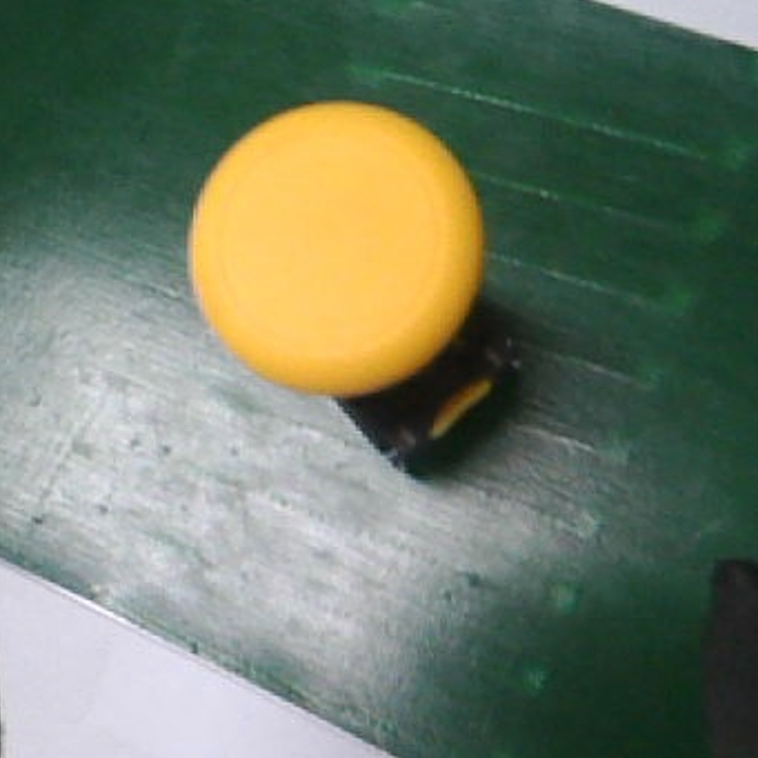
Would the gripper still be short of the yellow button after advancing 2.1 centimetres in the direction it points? Yes
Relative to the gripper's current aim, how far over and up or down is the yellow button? Slide 0.3 centimetres left and 3.8 centimetres up.
